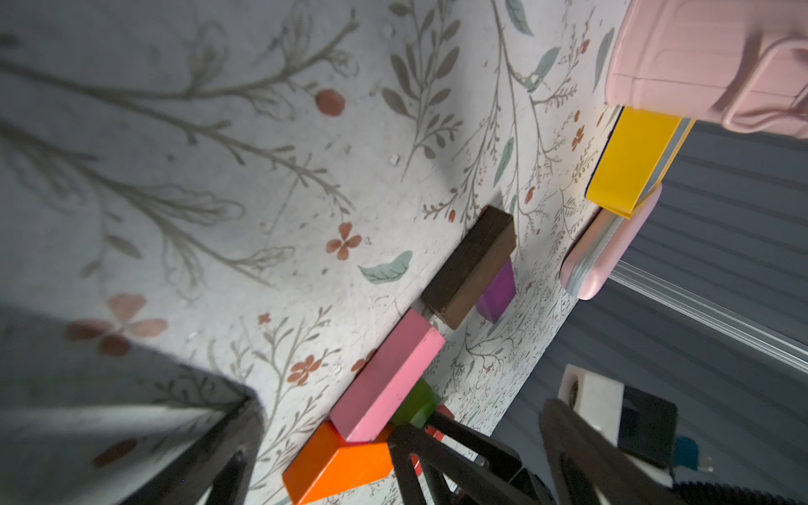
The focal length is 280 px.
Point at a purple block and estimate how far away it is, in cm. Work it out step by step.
Location: (501, 291)
Edge pixels: (483, 317), (513, 274)
Size in pixels = sqrt((513 - 483)**2 + (317 - 274)**2) = 52 px
Physical size ~ 3.3 cm
Distance from the camera = focal length * physical size / size in pixels = 280 * 3.3 / 52 = 17.8 cm
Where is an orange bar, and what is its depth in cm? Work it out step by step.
Location: (335, 465)
Edge pixels: (284, 472), (386, 439)
Size in pixels = sqrt((386 - 284)**2 + (472 - 439)**2) = 107 px
Physical size ~ 5.0 cm
Distance from the camera = focal length * physical size / size in pixels = 280 * 5.0 / 107 = 13.1 cm
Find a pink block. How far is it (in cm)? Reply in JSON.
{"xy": [363, 411], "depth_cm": 12.7}
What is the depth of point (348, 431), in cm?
12.5
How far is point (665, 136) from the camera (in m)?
0.224
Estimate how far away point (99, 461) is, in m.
0.069
